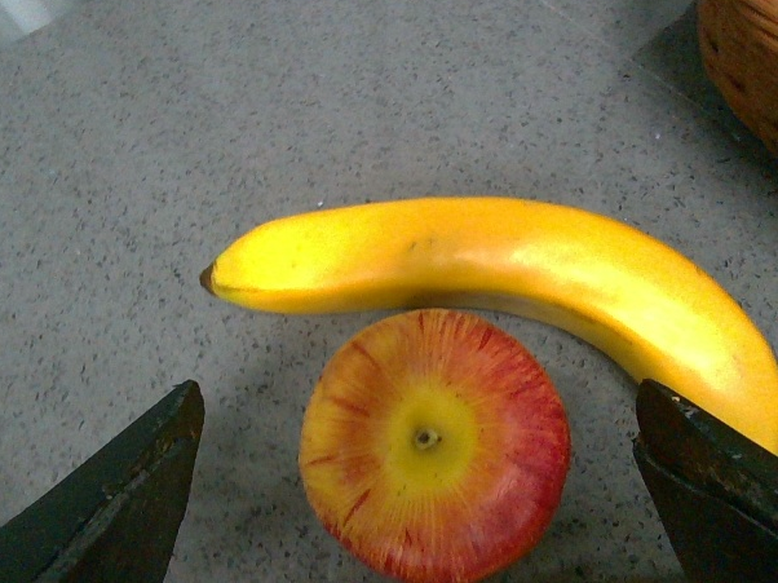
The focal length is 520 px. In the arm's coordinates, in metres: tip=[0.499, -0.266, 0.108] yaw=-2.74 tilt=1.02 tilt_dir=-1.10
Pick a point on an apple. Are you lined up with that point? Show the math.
Apple: pixel (436, 447)
Spot straight below the gripper: (409, 407)
Error right in the picture ≈ 0.006 m
Error up in the picture ≈ -0.009 m
Picture right, in the arm's axes = (cos(yaw), sin(yaw)) = (cos(-2.74), sin(-2.74)) = (-0.920, -0.391)
Picture up, in the arm's axes = (-sin(yaw), cos(yaw)) = (0.391, -0.920)
Move = error right · picture right + error up · picture up = 0.006 · (-0.920, -0.391) + (-0.009) · (0.391, -0.920) = (-0.009, 0.006) m
Target = tip + move = (0.499, -0.266) + (-0.009, 0.006) = (0.490, -0.260) m
Distance to move = √((-0.009)² + 0.006²) = 0.011 m
Lined up (within 0.02 m)? 0.011 < 0.02, so yes
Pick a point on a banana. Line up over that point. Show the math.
Banana: pixel (494, 266)
Spot straight below the gripper: (409, 407)
Error right in the picture ≈ 0.027 m
Error up in the picture ≈ 0.049 m
Picture right, in the arm's axes = (cos(yaw), sin(yaw)) = (cos(-2.74), sin(-2.74)) = (-0.920, -0.391)
Picture up, in the arm's axes = (-sin(yaw), cos(yaw)) = (0.391, -0.920)
Move = error right · picture right + error up · picture up = 0.027 · (-0.920, -0.391) + 0.049 · (0.391, -0.920) = (-0.006, -0.056) m
Target = tip + move = (0.499, -0.266) + (-0.006, -0.056) = (0.493, -0.322) m
Distance to move = √((-0.006)² + (-0.056)²) = 0.056 m
Lined up before moving (within 0.02 m)? 0.056 ≥ 0.02, so no
